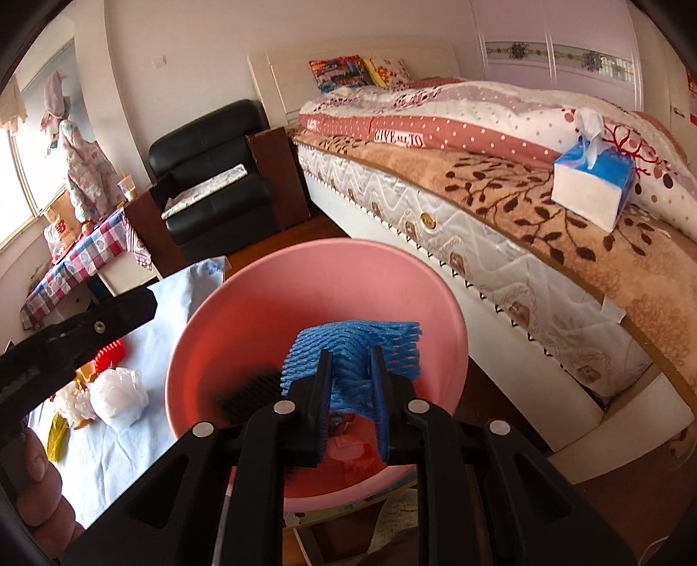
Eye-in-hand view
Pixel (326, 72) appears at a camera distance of 5 feet.
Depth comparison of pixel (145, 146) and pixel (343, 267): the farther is pixel (145, 146).
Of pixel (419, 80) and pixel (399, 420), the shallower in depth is pixel (399, 420).
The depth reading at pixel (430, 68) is 5 feet.
